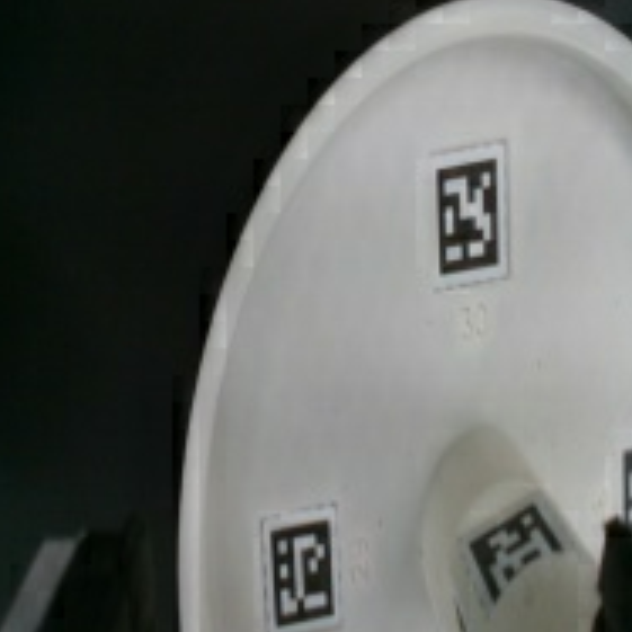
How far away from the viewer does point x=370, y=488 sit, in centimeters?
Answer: Roughly 18.3 cm.
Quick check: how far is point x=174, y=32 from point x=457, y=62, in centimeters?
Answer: Roughly 9.0 cm.
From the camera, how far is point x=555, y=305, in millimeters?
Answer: Roughly 179 mm.
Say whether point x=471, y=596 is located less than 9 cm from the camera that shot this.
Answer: No.
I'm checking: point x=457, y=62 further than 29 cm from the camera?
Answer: No.
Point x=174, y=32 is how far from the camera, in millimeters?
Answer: Roughly 168 mm.
